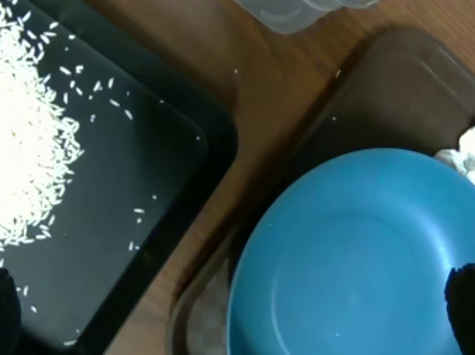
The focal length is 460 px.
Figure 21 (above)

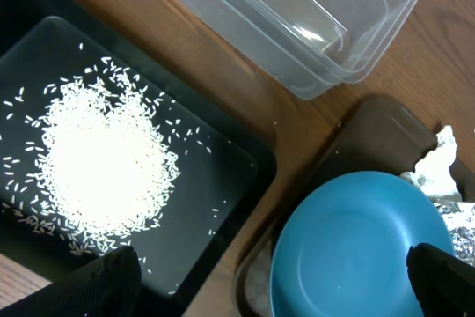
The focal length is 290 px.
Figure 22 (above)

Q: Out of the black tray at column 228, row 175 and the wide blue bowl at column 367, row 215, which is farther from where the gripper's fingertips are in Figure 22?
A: wide blue bowl
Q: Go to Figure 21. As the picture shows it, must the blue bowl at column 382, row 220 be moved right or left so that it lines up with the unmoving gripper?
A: left
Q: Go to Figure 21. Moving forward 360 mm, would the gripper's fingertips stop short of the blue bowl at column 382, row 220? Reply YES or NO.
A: NO
